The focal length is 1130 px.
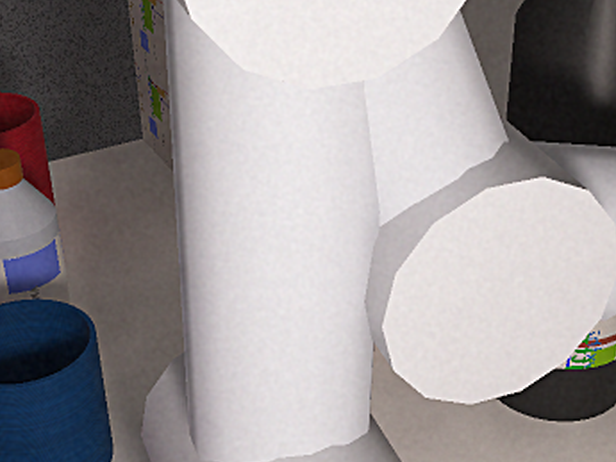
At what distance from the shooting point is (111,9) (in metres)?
1.21

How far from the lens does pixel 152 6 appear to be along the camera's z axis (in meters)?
0.88

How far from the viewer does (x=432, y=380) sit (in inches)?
15.06

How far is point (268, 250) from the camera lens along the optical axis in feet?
1.14

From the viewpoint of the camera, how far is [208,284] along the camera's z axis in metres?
0.36

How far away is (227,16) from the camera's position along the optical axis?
0.29 meters

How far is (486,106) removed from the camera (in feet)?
1.20
